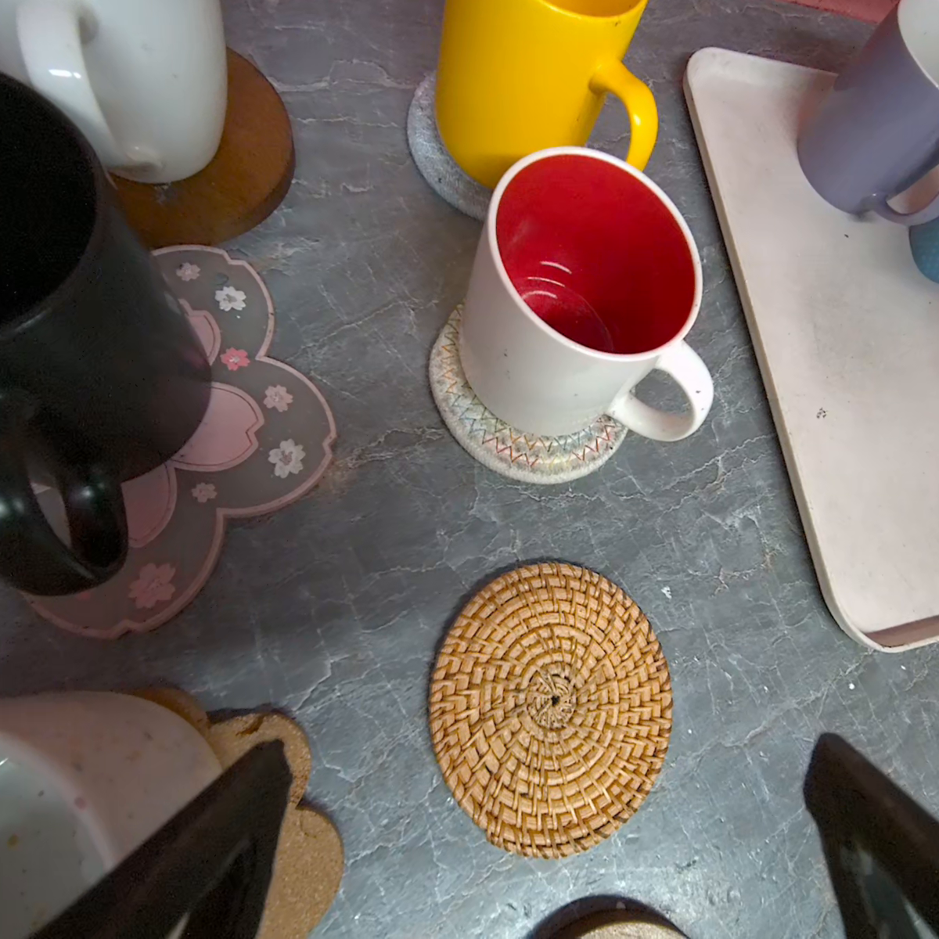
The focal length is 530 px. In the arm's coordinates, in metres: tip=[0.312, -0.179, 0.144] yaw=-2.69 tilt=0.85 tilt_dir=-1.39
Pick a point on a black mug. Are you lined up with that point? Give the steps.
Black mug: pixel (13, 236)
Where the gripper would land if lowered straight down: (449, 715)
Offset right in the image: about -0.159 m
Offset up in the image: about 0.145 m
Image right, in the arm's axes = (cos(yaw), sin(yaw)) = (cos(-2.69), sin(-2.69)) = (-0.900, -0.436)
Image up, in the arm's axes = (-sin(yaw), cos(yaw)) = (0.436, -0.900)
Move = offset right * image right + offset up * image up = -0.159 * (-0.900, -0.436) + 0.145 * (0.436, -0.900) = (0.206, -0.061) m
Goal = tip + move = (0.312, -0.179) + (0.206, -0.061) = (0.518, -0.240) m
Distance to move = sqrt(0.206^2 + (-0.061)^2) = 0.215 m
Lined up (within 0.02 m)? 0.215 >= 0.02, so no
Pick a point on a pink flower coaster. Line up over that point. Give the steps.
Pink flower coaster: pixel (258, 451)
Where the gripper would land if lowered straight down: (449, 715)
Offset right in the image: about -0.084 m
Offset up in the image: about 0.096 m
Image right, in the arm's axes = (cos(yaw), sin(yaw)) = (cos(-2.69), sin(-2.69)) = (-0.900, -0.436)
Image up, in the arm's axes = (-sin(yaw), cos(yaw)) = (0.436, -0.900)
Move = offset right * image right + offset up * image up = -0.084 * (-0.900, -0.436) + 0.096 * (0.436, -0.900) = (0.117, -0.050) m
Goal = tip + move = (0.312, -0.179) + (0.117, -0.050) = (0.429, -0.229) m
Distance to move = sqrt(0.117^2 + (-0.050)^2) = 0.127 m
Lined up already (within 0.02 m)? 0.127 >= 0.02, so no
